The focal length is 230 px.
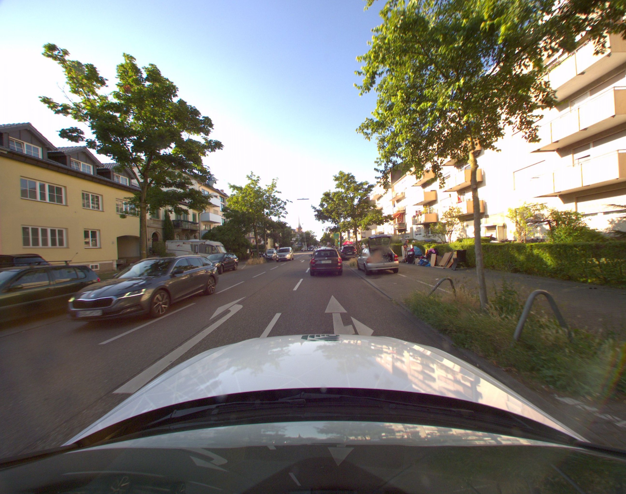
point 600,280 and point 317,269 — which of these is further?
point 317,269

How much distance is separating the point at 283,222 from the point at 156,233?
14324mm

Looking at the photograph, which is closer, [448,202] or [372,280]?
[372,280]

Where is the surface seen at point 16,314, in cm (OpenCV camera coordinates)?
(-713, 160, 554)

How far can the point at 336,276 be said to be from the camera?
11.8 metres

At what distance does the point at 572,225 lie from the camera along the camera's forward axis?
37.3ft

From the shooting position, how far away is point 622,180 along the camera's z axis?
10943 mm

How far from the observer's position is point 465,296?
518cm

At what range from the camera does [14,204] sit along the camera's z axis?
14.2 meters

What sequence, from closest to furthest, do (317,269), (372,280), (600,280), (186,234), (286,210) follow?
(600,280), (372,280), (317,269), (286,210), (186,234)

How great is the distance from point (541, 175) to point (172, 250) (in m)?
33.0

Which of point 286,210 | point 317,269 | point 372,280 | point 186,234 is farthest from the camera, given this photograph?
point 186,234

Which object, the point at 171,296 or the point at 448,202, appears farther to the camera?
the point at 448,202

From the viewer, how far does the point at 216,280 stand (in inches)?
347

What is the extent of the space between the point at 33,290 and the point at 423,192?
31611 mm

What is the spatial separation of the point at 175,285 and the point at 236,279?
582cm

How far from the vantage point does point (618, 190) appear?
449 inches

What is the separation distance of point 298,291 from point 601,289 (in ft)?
26.2

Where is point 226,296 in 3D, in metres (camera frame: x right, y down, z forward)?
(-2.97, 1.65, 7.64)

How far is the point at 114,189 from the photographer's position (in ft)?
69.5

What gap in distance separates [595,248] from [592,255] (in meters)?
0.19

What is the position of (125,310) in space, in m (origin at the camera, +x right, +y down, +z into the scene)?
(-4.46, 1.49, 5.44)

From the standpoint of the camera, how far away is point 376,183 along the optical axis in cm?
628
